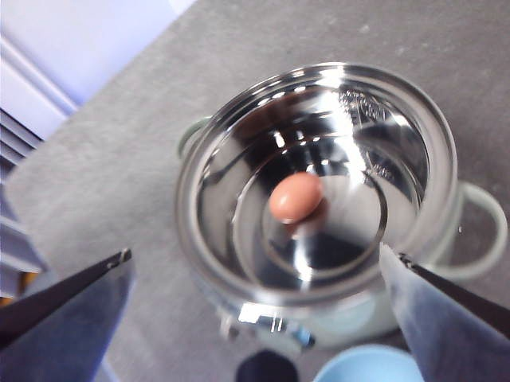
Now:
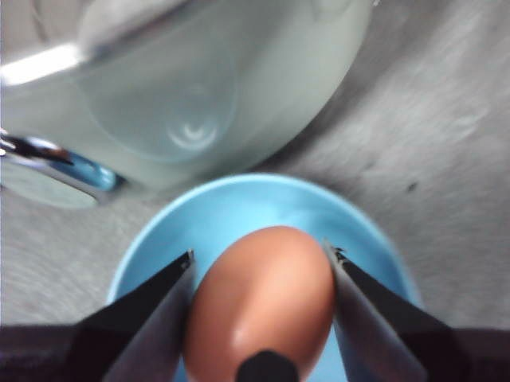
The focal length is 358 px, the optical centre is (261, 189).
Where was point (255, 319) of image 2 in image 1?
out of view
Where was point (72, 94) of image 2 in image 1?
[320, 313]
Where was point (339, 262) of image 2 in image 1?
on the gripper
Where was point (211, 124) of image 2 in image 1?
[365, 320]
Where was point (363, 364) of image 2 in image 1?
on the gripper
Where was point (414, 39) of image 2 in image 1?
[485, 257]
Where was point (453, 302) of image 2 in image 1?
out of view
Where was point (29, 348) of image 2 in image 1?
on the gripper
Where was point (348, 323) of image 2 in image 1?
on the gripper
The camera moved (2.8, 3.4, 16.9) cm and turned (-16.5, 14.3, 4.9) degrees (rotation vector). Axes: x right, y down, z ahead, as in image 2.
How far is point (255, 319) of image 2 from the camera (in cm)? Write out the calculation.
Match in image 1: out of view, so can't triangulate
Depth by eye ≈ 8.8 cm
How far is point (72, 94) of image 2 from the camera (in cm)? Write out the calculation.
Match in image 1: (320, 313)
Lens distortion: small
Corrected for the turn = (320, 313) rotated by (16.5, -14.3, -4.9) degrees = (234, 203)
Parallax in x = 234 − 72 = 162 px
Pixels from centre = 234 − 261 = -27 px
Depth = (focal length × move right − pixels from centre × move ahead) / parallax = (358 × 2.8 − (-27) × 16.9) / 162 = (1002.4 − (-456.3)) / 162 = 1458.7 / 162 = 9.0 cm
